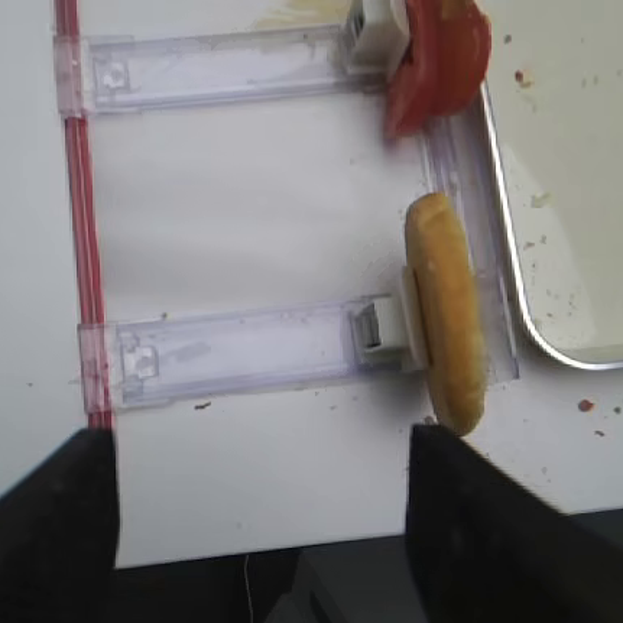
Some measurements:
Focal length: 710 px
**Question:** Which side of the image centre is crowded by the red strip, left or right?
**Answer:** left

**Question:** Which half of the frame is the worse place to drop a tool that must not touch the red strip, left or right?
**Answer:** left

